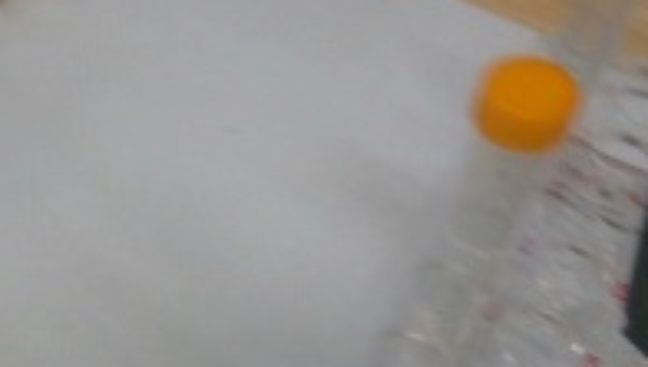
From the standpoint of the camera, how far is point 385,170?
1.005ft

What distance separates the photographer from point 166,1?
1.217 ft

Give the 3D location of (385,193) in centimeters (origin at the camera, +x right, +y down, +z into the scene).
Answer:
(2.3, 0.4, 29.8)

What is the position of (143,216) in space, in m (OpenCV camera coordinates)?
(-0.072, 0.013, 0.281)

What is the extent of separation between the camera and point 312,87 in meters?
0.336

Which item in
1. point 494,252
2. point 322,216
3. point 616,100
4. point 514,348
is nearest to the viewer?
point 494,252

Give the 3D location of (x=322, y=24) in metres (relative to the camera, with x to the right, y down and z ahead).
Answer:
(-0.002, -0.081, 0.366)

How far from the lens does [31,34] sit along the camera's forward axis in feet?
1.138

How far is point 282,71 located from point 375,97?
1.80 inches

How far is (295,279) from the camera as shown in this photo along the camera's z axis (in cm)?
26.9

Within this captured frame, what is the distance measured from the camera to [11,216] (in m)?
0.275

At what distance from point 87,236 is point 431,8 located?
0.702ft

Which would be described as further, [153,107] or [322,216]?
[153,107]

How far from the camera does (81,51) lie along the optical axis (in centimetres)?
34.2

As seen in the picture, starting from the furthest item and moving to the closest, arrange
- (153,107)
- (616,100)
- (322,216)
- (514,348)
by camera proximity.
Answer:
(616,100) > (153,107) > (322,216) > (514,348)

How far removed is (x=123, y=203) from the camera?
284 millimetres

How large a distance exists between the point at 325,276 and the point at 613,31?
0.125 m

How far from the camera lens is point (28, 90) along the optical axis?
32.1cm

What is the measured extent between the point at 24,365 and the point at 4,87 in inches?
5.71

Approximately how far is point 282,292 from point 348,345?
30 mm

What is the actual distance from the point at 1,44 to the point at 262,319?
20.1 cm

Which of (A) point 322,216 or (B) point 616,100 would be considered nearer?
(A) point 322,216

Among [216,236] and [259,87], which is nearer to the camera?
[216,236]
